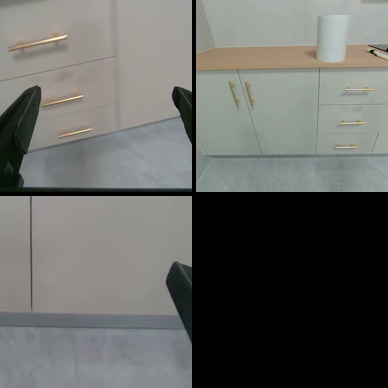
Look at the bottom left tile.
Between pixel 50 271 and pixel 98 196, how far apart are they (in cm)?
22.7

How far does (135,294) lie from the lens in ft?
2.967

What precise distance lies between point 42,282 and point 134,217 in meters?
0.278

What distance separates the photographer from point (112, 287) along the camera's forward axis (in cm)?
87.6

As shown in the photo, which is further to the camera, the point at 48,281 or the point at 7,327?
the point at 7,327

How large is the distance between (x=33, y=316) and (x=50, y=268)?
23.8 cm

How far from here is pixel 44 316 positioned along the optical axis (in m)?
0.995

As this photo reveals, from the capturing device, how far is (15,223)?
0.713 metres

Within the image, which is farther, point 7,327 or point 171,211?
point 7,327

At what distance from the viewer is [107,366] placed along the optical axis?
3.068 feet

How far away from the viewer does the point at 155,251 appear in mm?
814

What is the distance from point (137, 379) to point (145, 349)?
11.5 centimetres

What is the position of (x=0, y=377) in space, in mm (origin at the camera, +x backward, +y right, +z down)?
(-854, -260, 234)

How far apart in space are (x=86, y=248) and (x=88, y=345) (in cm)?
33.4

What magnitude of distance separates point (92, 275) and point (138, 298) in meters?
0.153

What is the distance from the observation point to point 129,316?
1.032 m

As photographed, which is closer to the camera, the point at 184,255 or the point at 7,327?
the point at 184,255

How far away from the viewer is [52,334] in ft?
3.315

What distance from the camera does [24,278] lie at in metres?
0.822

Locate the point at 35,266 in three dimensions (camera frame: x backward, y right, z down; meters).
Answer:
(-0.803, -0.153, -0.063)

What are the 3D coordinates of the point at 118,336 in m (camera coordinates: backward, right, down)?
(-1.037, 0.064, 0.136)
